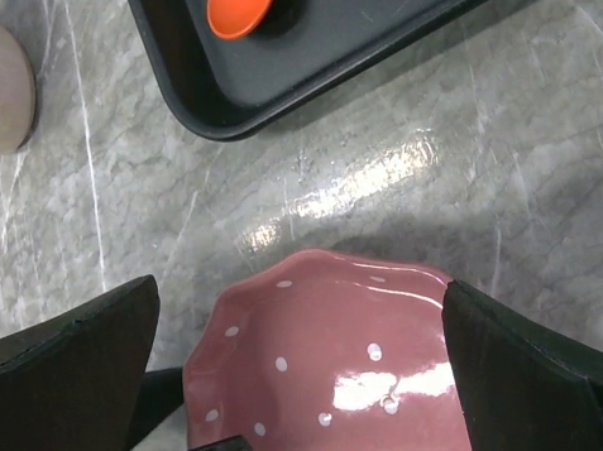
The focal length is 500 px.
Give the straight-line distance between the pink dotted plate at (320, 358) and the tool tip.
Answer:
85 millimeters in a straight line.
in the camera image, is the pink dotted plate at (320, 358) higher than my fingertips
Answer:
No.
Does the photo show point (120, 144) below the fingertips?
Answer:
No.
